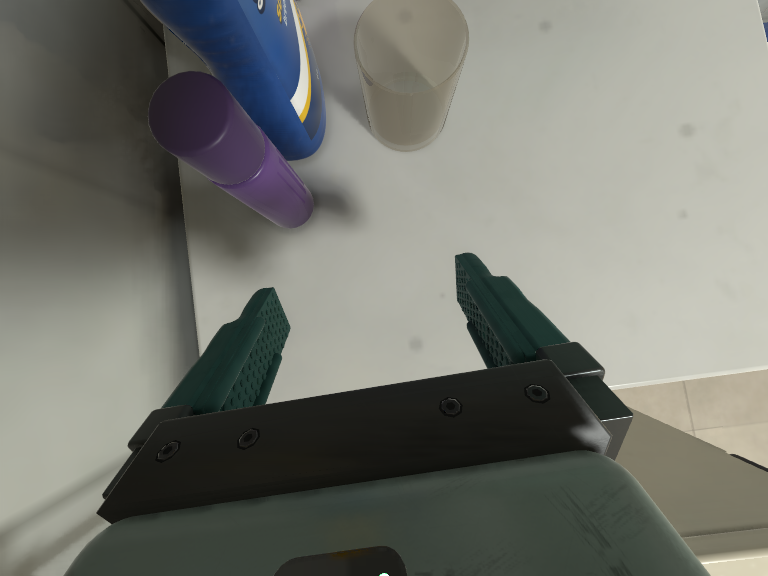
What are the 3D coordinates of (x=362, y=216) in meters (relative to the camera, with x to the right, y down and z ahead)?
(-0.020, -0.065, 0.258)

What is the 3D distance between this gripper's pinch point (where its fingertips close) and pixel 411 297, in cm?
10.5

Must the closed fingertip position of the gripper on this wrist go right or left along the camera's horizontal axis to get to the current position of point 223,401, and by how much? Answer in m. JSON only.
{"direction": "left", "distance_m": 0.042}

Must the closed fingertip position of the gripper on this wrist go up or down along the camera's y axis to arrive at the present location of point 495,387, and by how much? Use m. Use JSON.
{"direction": "down", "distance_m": 0.019}

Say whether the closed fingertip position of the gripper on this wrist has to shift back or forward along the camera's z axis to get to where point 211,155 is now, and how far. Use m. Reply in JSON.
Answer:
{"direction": "back", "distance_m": 0.018}

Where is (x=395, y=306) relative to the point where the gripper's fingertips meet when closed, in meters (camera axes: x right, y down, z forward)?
(0.019, 0.014, 0.099)

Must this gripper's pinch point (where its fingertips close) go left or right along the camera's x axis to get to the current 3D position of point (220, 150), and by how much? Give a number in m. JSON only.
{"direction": "left", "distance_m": 0.070}

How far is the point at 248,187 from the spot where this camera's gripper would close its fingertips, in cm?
9.8

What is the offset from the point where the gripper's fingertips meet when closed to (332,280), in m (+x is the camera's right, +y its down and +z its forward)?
(-0.038, -0.010, 0.103)

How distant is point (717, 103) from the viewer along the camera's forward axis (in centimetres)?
25.0

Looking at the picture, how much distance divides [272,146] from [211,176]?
0.042 meters

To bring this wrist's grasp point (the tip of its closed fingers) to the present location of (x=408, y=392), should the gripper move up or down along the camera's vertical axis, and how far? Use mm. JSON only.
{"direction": "down", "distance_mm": 21}

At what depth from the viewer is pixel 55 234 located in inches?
7.13

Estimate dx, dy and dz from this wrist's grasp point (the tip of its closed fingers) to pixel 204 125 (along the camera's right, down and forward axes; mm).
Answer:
(-75, -78, -22)

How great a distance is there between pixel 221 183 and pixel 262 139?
3.5 cm

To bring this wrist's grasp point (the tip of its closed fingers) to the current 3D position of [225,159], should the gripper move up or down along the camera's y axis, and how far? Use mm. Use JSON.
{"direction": "up", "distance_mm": 67}

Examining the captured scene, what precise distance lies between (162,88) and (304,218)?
0.414ft

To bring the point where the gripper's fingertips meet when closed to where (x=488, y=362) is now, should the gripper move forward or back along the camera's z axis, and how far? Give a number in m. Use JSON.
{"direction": "back", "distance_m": 0.043}

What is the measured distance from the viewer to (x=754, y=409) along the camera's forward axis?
102.8 cm

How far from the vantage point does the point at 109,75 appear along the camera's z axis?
9.33 inches
